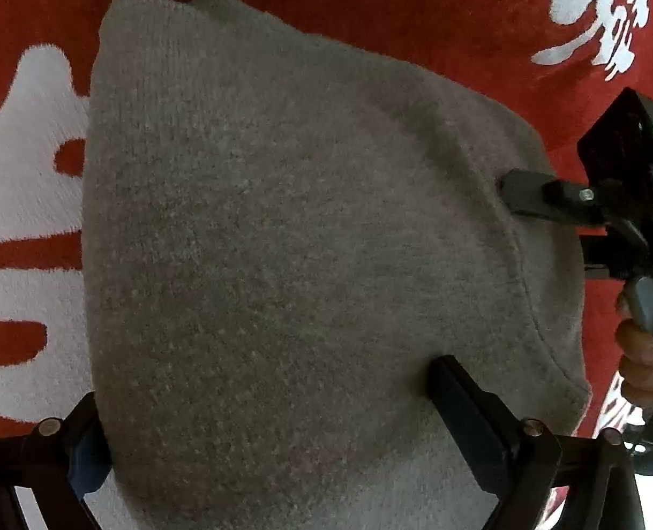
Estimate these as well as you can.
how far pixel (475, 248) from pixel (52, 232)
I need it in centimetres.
17.6 cm
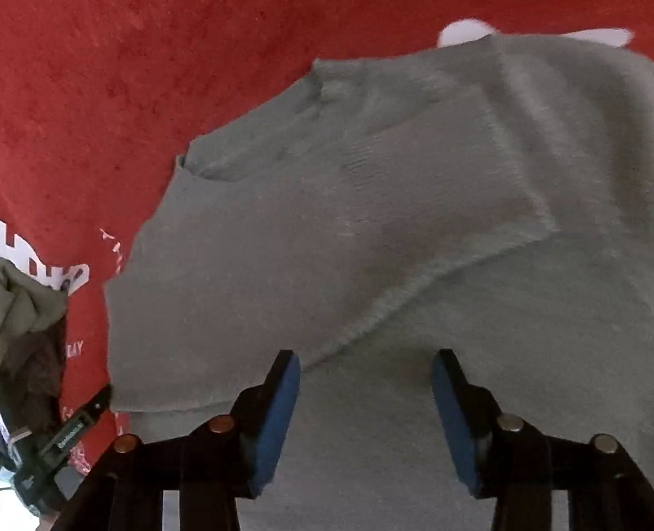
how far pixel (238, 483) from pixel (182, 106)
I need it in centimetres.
25.6 cm
